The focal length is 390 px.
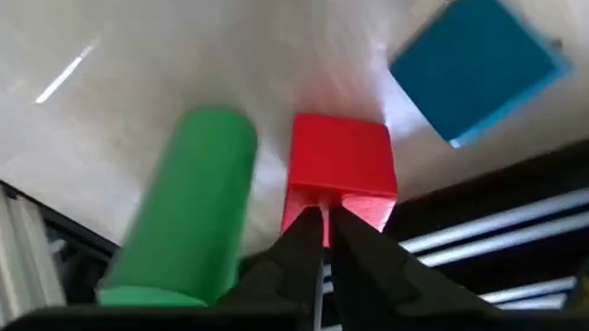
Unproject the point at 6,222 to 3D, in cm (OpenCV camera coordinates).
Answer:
(-12.5, 2.5, 16.6)

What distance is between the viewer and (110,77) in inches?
4.86

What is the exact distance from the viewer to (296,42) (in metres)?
0.109

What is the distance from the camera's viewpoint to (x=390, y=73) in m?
0.114

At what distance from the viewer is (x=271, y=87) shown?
12.1 centimetres

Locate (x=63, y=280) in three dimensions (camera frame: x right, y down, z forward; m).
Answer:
(-0.106, 0.053, 0.177)

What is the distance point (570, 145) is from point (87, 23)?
0.156m

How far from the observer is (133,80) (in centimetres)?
12.3

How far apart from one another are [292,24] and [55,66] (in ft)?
0.255

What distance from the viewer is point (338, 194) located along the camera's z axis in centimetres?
10.5

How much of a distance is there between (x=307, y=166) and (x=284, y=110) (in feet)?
0.090

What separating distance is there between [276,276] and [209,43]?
74 millimetres

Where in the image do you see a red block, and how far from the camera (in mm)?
(343,165), 111 mm

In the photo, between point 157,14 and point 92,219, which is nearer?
point 157,14

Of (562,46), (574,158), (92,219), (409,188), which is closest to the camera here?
(562,46)

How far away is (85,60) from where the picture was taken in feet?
0.390

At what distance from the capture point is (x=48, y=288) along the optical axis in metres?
0.167

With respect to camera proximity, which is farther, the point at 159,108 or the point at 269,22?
the point at 159,108
